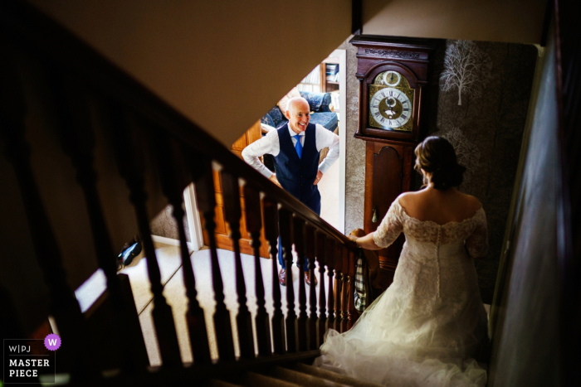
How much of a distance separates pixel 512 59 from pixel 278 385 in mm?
2735

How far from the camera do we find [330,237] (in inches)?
81.7

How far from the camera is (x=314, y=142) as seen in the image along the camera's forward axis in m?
3.87

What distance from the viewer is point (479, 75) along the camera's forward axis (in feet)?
10.6

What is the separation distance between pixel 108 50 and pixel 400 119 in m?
2.69

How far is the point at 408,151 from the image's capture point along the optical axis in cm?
347

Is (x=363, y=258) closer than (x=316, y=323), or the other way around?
(x=316, y=323)

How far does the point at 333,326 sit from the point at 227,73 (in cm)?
154

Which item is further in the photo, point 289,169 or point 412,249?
point 289,169

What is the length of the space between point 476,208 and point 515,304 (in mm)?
773

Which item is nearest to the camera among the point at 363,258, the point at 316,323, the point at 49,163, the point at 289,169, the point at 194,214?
the point at 49,163

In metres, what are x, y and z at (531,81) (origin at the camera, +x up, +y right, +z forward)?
(0.77, 1.66, 3.10)

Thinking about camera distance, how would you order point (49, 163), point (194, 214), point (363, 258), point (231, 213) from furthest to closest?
point (194, 214) > point (363, 258) > point (231, 213) > point (49, 163)

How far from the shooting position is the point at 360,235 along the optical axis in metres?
2.57

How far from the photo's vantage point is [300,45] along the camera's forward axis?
2172 millimetres

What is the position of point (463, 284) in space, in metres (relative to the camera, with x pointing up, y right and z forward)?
(-0.49, 0.92, 2.40)

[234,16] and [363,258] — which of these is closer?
[234,16]

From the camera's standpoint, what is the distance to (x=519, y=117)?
3.24 meters

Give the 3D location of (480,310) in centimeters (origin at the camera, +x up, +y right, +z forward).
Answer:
(-64, 104, 246)

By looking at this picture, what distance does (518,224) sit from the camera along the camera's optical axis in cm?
202

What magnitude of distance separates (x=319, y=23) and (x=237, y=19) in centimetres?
88

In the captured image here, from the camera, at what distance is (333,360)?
214cm

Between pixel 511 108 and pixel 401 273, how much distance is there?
5.23ft
